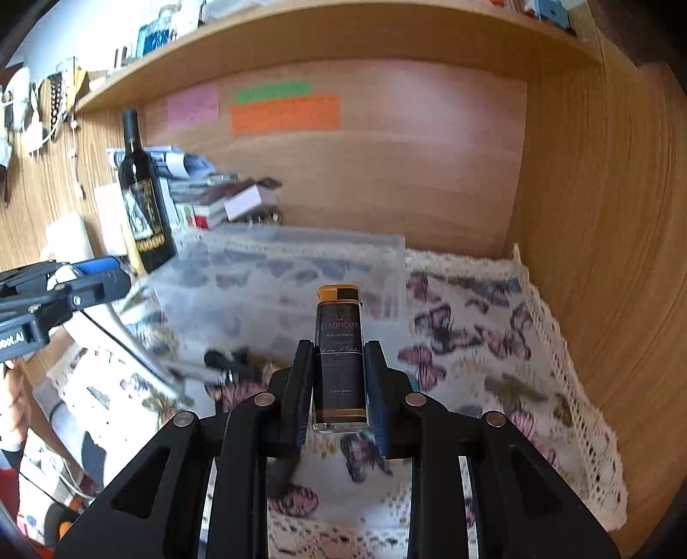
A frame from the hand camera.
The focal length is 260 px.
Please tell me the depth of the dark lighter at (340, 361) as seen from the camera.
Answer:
about 11.2 centimeters
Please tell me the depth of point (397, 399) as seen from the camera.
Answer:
about 8.0 centimeters
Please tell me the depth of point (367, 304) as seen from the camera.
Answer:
about 32.1 centimeters
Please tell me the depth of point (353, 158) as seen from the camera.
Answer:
about 40.9 centimeters
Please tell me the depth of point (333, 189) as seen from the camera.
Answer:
about 44.7 centimeters
